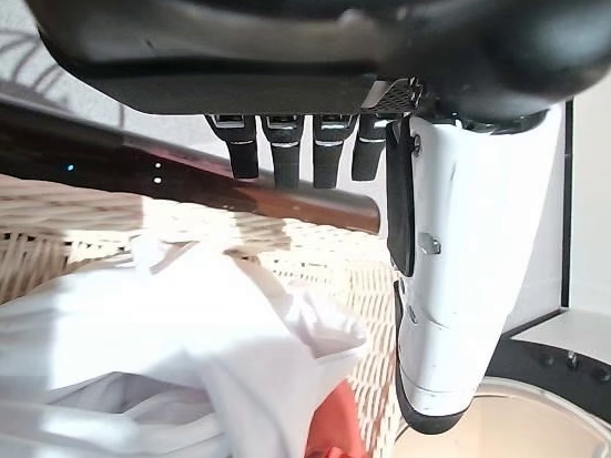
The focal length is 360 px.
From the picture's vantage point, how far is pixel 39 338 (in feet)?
0.485

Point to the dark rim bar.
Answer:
[167,177]

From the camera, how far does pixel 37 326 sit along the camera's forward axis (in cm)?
14.9

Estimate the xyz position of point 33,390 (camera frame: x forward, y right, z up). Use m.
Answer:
(0.144, -0.105, -0.063)

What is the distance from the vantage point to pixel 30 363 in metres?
0.145

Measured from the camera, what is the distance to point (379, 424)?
0.958 feet

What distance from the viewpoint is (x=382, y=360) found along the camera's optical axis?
29.8 centimetres

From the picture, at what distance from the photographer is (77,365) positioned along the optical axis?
0.492 feet

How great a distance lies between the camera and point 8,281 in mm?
170

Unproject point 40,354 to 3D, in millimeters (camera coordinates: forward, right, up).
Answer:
(147, -105, -50)

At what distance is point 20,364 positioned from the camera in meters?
0.144
